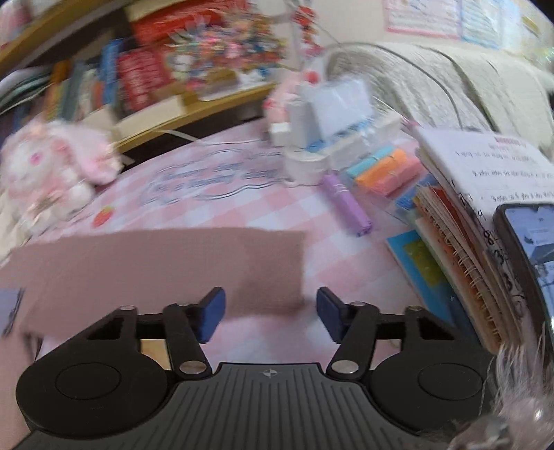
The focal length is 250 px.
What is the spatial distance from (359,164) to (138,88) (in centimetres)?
39.4

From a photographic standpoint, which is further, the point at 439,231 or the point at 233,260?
the point at 233,260

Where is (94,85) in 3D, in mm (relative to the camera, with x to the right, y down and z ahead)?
(-315, -264, 336)

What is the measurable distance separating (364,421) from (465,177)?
0.16 meters

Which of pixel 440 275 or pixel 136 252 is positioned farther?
pixel 136 252

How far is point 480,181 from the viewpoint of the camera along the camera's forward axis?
4.92 inches

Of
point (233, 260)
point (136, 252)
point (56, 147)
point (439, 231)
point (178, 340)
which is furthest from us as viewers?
point (56, 147)

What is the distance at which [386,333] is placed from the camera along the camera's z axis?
77 mm

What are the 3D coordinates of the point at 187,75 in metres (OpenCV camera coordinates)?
(-0.136, -0.261, 0.364)

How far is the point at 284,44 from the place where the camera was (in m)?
0.38

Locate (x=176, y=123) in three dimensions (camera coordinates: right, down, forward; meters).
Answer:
(-0.148, -0.175, 0.379)

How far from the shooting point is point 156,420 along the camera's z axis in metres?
0.04

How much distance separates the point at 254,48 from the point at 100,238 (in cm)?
37.7

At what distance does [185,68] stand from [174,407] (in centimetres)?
45.4

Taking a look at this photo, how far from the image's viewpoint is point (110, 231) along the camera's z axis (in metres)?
0.27

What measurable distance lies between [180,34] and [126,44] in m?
0.10

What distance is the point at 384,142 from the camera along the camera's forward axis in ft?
0.84

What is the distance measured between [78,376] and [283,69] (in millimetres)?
509

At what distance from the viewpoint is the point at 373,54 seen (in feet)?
1.68

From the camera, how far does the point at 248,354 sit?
0.486 ft

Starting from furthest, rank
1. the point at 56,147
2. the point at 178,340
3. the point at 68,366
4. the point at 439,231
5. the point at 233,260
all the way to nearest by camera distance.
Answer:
the point at 56,147, the point at 233,260, the point at 439,231, the point at 178,340, the point at 68,366

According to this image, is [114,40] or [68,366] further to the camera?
[114,40]

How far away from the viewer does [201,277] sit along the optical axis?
0.628ft
